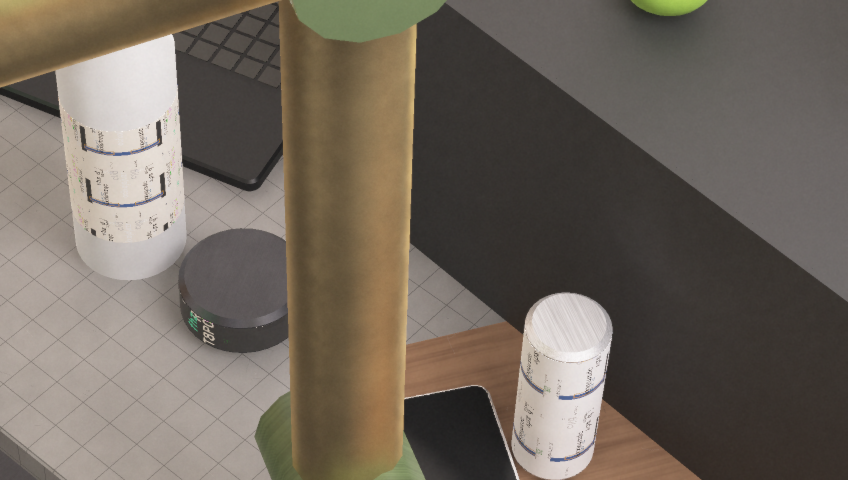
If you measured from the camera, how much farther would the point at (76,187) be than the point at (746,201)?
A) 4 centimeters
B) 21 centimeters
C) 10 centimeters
B
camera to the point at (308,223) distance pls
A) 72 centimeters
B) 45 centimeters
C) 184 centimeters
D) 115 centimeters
D
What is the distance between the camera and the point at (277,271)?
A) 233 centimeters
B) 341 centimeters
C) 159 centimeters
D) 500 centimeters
C
